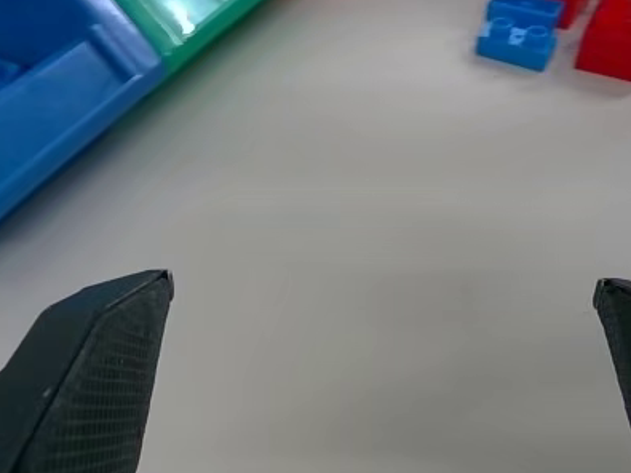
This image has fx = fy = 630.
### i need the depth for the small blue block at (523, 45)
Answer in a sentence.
The small blue block at (523, 45) appears at a camera distance of 26.6 cm.

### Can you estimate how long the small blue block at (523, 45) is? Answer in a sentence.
Judging from the image, the small blue block at (523, 45) is about 3.3 cm long.

